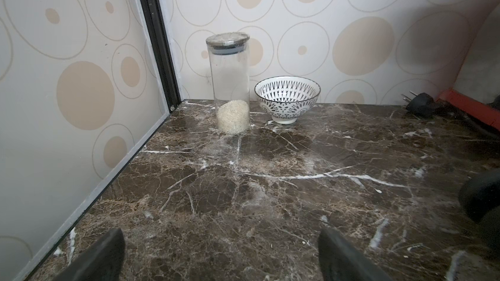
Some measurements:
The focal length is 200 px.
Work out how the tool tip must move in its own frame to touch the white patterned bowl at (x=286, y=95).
It's 13.7 centimeters right, 4.2 centimeters down and 33.3 centimeters forward in the gripper's frame.
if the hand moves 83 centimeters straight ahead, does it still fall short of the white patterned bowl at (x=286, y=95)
No
